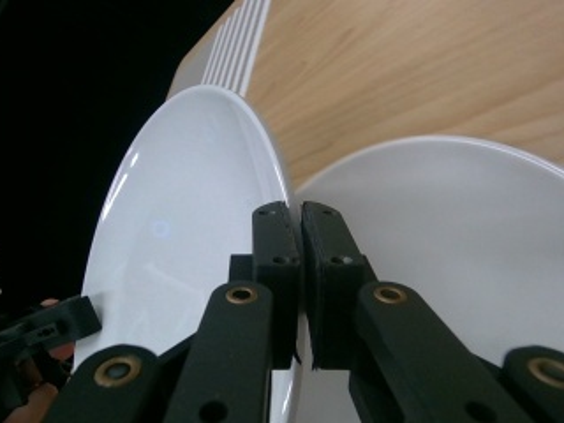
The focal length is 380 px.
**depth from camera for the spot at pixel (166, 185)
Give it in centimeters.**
Close to 21.2 centimeters.

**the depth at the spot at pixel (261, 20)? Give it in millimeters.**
Depth: 436 millimeters.

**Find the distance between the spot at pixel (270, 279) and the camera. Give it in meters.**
It's roughly 0.075 meters from the lens.

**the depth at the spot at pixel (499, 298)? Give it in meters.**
0.134 meters, roughly.

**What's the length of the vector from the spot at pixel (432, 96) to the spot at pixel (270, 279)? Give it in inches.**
Roughly 6.2 inches.

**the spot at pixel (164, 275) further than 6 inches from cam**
Yes.

